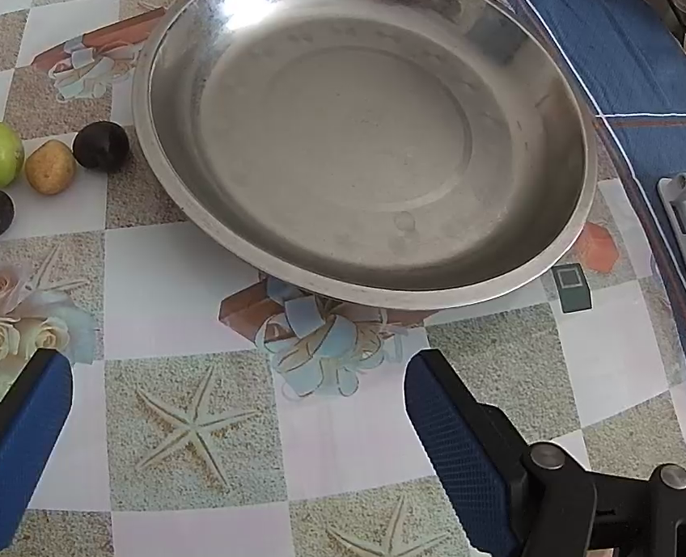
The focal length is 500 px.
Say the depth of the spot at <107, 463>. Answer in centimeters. 16.4 cm
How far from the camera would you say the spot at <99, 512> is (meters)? 0.155 m
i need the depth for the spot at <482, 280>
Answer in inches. 7.4 in
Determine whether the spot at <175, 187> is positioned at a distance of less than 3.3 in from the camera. no
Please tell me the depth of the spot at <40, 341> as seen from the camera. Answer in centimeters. 17.5 cm
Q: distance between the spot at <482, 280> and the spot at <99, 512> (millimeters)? 169 mm
